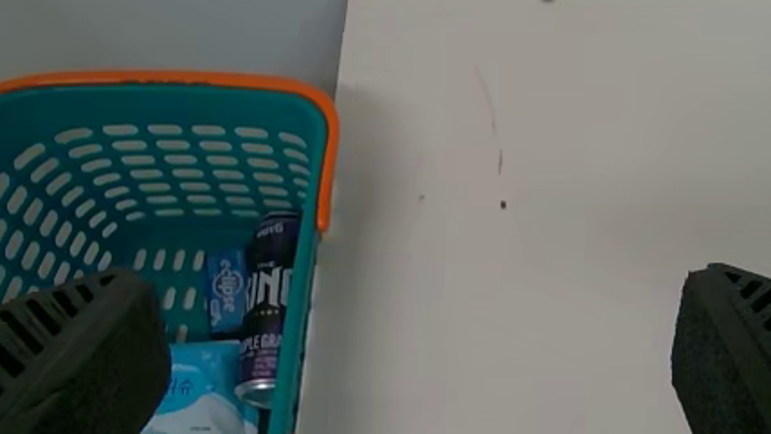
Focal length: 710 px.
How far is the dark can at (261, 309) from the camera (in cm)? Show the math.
Real size ≈ 15.8 cm
Edges: (248, 402), (276, 213)
Apparent size = sqrt((276 - 248)^2 + (402 - 213)^2) = 191 px
Depth = focal length * real size / apparent size = 710 * 15.8 / 191 = 58.7 cm
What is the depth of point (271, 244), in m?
0.580
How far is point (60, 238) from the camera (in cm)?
55.8
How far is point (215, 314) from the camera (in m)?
0.590
